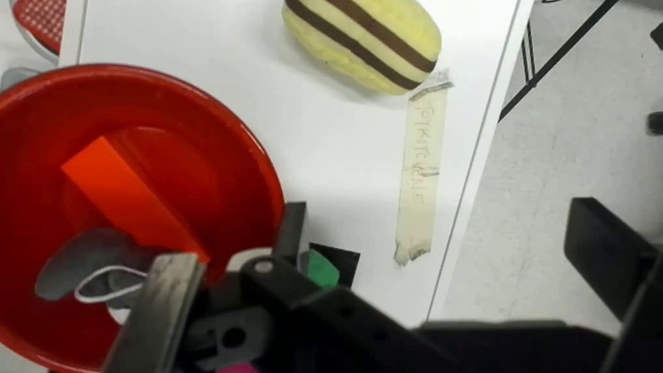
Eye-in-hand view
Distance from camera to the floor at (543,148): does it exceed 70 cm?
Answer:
yep
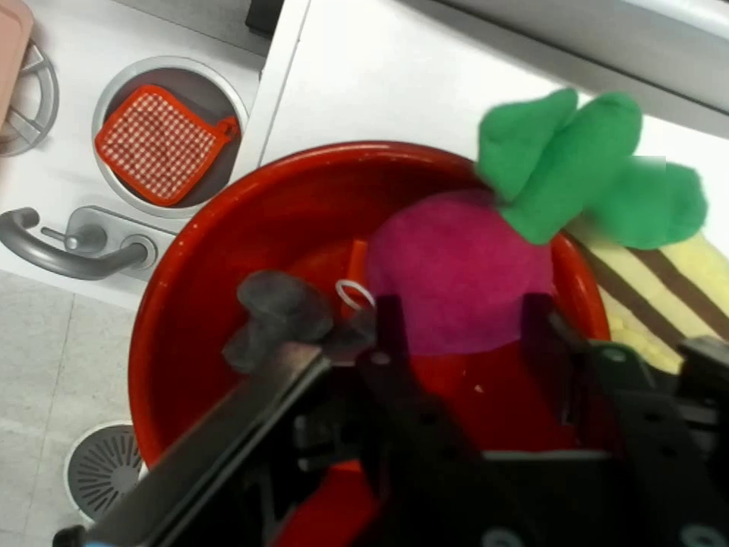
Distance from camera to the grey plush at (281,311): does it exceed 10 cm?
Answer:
yep
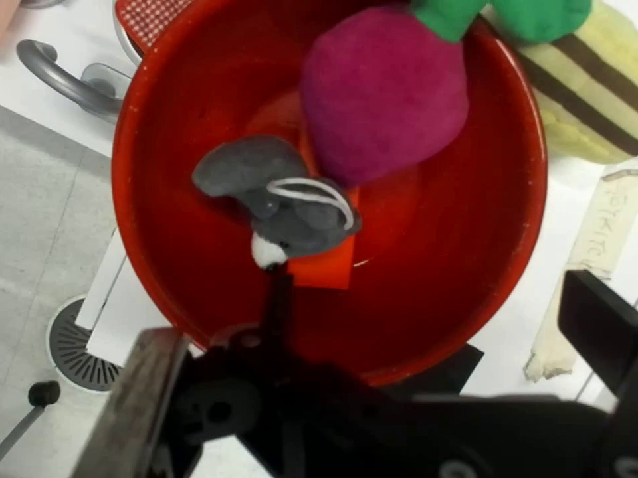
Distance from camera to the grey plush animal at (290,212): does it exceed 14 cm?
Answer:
yep
